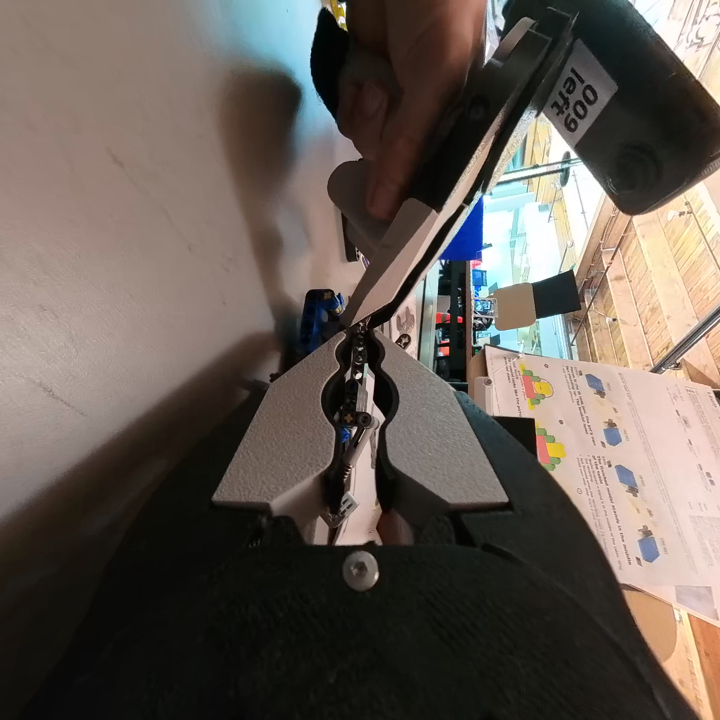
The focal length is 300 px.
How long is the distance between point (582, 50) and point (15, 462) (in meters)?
0.246

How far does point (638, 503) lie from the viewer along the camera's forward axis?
1.250 ft

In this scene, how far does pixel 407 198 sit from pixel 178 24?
0.321ft

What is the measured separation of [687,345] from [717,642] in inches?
132.53

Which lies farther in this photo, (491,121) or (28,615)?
(491,121)

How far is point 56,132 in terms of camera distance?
7.1 cm

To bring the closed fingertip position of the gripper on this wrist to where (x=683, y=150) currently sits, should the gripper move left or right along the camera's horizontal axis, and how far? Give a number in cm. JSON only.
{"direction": "right", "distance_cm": 13.3}

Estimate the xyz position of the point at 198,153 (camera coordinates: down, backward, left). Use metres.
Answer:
(-0.074, -0.108, 0.058)

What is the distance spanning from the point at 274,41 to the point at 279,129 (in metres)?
0.042

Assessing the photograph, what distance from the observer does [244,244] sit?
130mm

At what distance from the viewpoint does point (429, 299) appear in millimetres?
642

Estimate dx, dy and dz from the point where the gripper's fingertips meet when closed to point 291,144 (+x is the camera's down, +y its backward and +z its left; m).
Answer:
(-0.103, -0.012, 0.037)

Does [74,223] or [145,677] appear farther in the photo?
[74,223]

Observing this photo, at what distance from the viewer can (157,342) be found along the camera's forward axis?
9.4 cm

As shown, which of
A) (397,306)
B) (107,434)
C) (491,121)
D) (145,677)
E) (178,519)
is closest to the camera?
(145,677)

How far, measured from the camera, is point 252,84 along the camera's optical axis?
13.5 centimetres

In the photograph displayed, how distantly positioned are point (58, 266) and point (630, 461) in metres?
0.572

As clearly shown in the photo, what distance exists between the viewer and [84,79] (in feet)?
0.252

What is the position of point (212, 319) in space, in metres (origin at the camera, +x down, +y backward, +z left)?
(-0.015, -0.114, 0.055)

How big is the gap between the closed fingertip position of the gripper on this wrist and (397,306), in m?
0.037

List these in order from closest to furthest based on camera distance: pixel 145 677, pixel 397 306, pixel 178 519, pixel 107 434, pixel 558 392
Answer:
pixel 145 677 < pixel 178 519 < pixel 107 434 < pixel 397 306 < pixel 558 392

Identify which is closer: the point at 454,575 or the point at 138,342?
the point at 454,575

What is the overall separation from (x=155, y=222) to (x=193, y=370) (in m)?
0.048

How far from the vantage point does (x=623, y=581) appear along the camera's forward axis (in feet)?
1.104

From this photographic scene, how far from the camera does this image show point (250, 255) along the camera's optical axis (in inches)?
5.23

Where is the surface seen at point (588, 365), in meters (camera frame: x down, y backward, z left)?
(0.009, -0.470, -0.355)

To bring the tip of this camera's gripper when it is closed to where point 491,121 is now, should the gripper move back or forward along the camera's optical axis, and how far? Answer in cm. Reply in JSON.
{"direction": "back", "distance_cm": 3.9}
